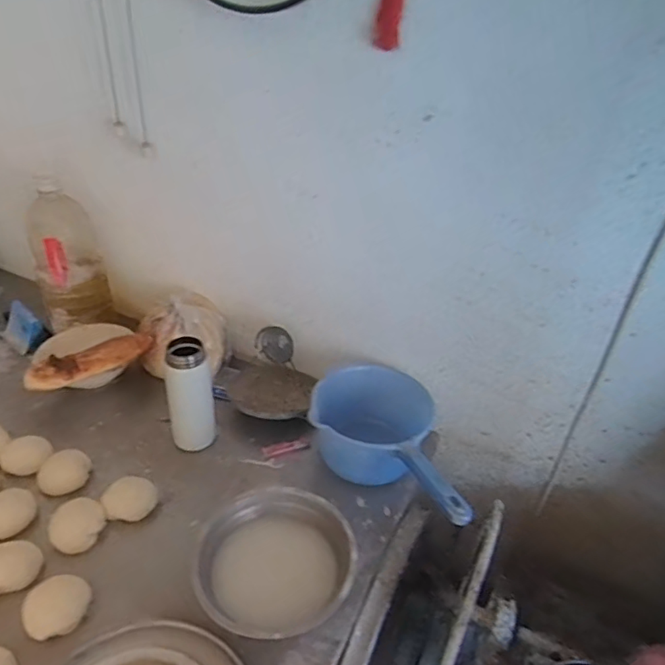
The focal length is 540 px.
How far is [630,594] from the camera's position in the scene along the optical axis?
81.1 cm

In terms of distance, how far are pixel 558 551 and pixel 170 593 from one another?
602mm

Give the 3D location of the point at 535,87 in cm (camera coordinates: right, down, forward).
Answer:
(22.4, -27.0, 59.4)

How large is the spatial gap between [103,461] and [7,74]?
2.296 ft

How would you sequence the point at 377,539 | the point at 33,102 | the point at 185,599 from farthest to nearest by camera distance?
the point at 33,102 > the point at 377,539 > the point at 185,599

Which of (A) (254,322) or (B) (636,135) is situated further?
(A) (254,322)

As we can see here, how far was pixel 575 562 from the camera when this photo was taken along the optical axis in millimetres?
861

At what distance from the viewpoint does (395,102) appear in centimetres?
67.5

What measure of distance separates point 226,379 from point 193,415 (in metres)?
0.196

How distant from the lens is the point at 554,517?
34.65 inches

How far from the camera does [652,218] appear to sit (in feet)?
1.928

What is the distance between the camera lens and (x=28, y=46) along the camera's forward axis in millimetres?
895

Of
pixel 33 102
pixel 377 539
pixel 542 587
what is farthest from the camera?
pixel 33 102

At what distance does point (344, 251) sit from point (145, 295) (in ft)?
1.536

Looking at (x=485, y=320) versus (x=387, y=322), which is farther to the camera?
(x=387, y=322)

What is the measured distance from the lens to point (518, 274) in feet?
2.396

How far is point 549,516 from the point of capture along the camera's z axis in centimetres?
88.6

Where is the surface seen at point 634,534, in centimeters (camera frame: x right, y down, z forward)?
(46.5, 31.1, 82.8)

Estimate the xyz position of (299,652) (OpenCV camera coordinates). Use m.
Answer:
(-0.038, 0.364, 0.613)

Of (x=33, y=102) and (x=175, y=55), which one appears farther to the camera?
(x=33, y=102)

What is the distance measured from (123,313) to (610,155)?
0.937 m

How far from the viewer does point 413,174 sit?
2.354ft

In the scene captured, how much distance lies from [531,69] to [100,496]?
76.5 centimetres
